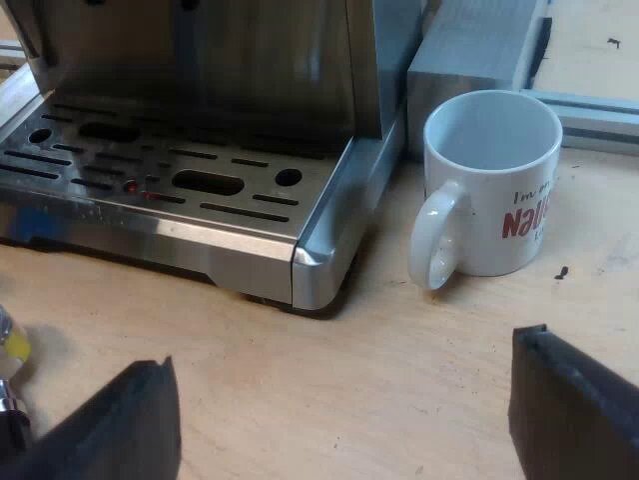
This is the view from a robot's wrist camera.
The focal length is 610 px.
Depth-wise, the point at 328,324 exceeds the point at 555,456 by 12.2 inches.
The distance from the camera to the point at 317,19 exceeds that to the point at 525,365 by 11.5 inches.
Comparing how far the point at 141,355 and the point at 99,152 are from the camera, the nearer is the point at 141,355.
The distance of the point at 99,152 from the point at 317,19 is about 7.8 inches.
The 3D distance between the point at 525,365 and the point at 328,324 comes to 12.1 inches.
